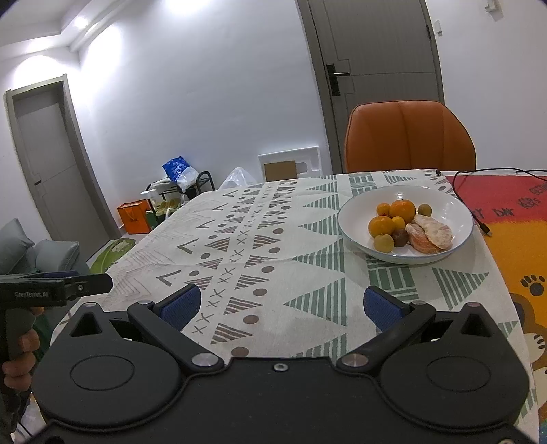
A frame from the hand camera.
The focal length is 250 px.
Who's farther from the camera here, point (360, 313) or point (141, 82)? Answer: Point (141, 82) is further away.
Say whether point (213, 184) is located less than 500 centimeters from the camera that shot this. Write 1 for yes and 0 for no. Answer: 1
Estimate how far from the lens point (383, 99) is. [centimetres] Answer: Close to 148 centimeters.
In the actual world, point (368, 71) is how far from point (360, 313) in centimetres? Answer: Close to 169 centimeters.
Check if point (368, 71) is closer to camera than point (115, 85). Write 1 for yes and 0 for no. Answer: 1
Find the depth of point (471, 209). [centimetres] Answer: About 38 centimeters from the camera.
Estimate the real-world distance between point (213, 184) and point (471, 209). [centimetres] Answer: Around 201 centimeters, point to point.
